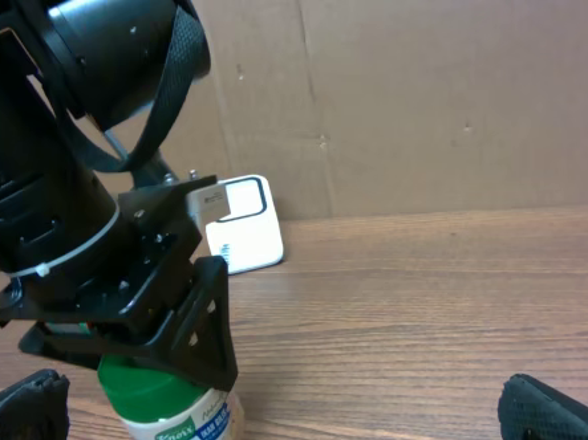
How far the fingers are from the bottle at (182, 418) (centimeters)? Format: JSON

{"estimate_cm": 16.6}

